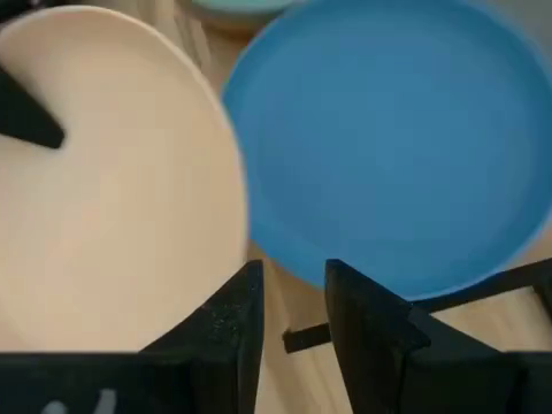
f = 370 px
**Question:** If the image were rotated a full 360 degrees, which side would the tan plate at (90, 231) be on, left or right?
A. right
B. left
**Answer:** B

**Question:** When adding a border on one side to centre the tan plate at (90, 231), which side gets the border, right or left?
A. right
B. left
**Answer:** B

